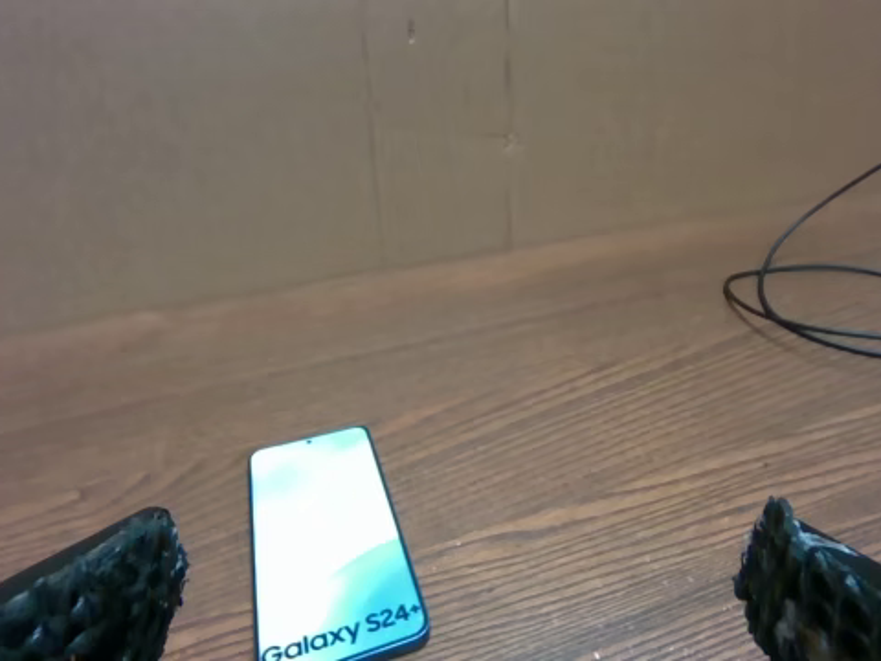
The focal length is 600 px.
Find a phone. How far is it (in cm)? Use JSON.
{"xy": [340, 612], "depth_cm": 26.7}
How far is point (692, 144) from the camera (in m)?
0.69
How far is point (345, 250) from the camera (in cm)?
59.5
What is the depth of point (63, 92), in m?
0.45
